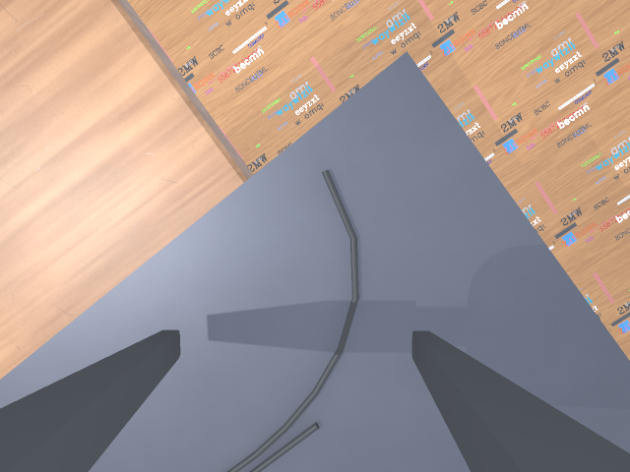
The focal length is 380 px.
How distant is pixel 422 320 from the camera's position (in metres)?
0.165

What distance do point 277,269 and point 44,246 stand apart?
100 mm

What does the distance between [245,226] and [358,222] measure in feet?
0.156

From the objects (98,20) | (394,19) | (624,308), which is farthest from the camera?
(624,308)

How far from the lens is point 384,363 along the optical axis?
168 millimetres

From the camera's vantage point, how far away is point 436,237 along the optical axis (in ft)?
0.526

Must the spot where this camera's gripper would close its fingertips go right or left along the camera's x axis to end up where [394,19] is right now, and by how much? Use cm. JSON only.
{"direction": "right", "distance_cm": 18.8}

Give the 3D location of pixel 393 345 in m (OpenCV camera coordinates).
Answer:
(0.034, 0.048, 0.167)

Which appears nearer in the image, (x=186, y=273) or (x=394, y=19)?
(x=186, y=273)

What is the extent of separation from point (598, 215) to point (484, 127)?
354mm

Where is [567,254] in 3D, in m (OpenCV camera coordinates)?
(0.618, 0.045, 0.933)

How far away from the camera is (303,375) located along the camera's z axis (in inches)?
6.65

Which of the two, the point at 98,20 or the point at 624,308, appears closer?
the point at 98,20

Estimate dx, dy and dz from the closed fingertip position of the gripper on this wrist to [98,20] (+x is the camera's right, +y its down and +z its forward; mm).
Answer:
(-78, -128, 2)

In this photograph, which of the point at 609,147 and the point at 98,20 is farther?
the point at 609,147

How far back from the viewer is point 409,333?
0.166m

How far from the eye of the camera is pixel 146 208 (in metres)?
0.161

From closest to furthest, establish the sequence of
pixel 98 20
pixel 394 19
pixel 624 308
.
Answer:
pixel 98 20 < pixel 394 19 < pixel 624 308

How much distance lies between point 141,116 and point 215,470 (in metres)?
0.160

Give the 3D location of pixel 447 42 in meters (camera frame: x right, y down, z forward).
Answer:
(0.304, -0.444, 0.875)

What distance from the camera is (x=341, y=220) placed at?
160 millimetres

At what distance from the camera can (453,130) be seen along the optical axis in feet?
0.508

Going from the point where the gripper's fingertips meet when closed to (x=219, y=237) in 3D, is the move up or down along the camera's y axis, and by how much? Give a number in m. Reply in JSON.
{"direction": "up", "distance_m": 0.041}

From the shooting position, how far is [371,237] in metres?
0.161

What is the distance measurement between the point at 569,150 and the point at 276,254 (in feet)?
3.237

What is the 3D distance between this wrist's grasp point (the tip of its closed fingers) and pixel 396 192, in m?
0.073
